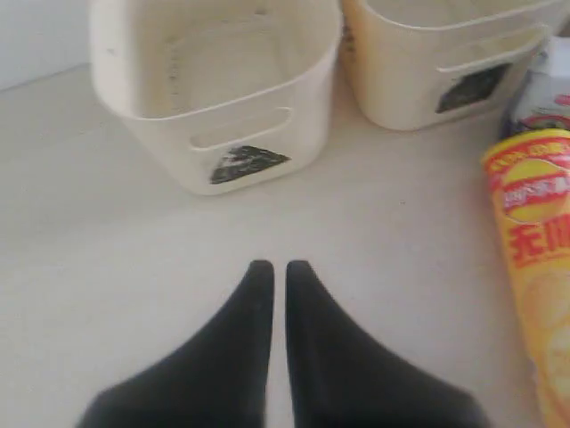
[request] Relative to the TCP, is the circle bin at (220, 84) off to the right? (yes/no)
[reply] no
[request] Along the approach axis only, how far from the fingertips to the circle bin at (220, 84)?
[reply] Approximately 16.1 in.
